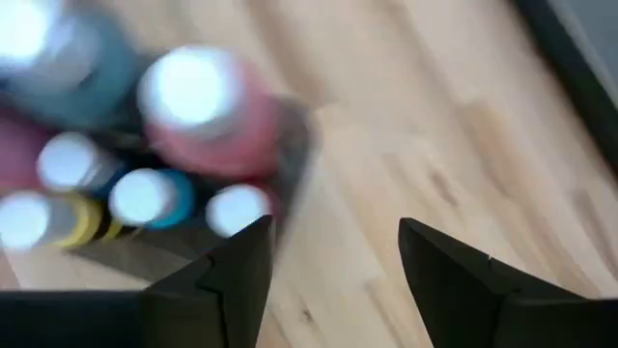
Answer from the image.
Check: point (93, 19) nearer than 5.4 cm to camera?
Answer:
no
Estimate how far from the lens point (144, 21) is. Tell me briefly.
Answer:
27.1 cm, roughly.
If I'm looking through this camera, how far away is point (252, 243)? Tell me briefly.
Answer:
Its depth is about 8.2 cm.
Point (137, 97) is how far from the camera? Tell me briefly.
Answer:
It's roughly 14.0 cm from the lens.
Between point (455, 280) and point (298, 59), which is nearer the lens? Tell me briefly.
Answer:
Point (455, 280), I think.
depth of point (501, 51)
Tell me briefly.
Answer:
It's 28.9 cm away.
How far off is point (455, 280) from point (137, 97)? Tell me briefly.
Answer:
My estimate is 14.3 cm.
